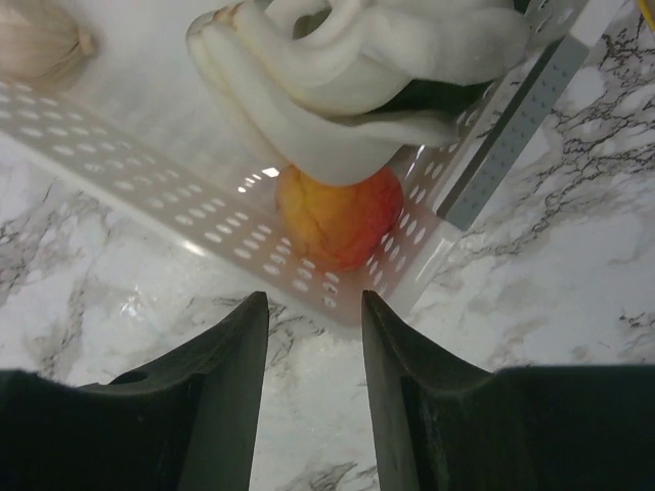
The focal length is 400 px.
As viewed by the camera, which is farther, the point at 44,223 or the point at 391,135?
the point at 44,223

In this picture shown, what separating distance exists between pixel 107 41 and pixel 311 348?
0.720 feet

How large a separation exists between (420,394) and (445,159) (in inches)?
6.24

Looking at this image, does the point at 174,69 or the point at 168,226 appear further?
the point at 174,69

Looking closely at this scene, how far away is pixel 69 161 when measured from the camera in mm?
167

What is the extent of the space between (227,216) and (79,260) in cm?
12.1

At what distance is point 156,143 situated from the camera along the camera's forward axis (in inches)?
9.36

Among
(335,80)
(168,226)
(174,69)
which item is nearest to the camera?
(335,80)

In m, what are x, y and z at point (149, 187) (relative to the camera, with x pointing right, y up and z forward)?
(-0.084, 0.028, 0.187)

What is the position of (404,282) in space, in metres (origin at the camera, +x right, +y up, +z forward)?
(0.031, -0.015, 0.168)

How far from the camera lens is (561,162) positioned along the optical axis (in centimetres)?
23.4

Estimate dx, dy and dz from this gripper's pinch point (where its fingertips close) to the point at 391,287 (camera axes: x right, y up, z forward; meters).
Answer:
(0.032, 0.002, 0.024)

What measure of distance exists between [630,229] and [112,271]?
1.072ft

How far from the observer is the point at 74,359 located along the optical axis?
27.6 cm

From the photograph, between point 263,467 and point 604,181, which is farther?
point 263,467

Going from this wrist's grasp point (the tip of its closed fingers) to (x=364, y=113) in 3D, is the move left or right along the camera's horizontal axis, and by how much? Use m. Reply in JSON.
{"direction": "right", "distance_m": 0.019}

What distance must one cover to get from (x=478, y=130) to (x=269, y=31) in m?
0.10

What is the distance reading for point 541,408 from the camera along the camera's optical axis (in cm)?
3.2

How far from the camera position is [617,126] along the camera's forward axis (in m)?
0.23

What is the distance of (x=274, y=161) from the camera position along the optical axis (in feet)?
0.55

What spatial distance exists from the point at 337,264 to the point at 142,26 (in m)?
0.17

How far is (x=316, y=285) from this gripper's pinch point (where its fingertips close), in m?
0.04

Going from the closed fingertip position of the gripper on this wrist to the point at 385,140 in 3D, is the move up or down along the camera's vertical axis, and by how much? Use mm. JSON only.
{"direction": "up", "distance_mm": 59}

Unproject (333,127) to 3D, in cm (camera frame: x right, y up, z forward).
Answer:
(0.1, 4.3, 14.4)

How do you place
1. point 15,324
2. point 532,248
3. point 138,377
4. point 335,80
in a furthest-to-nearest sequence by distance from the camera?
1. point 15,324
2. point 532,248
3. point 335,80
4. point 138,377

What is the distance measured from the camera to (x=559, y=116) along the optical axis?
22.8 cm

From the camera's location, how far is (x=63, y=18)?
20.9 cm
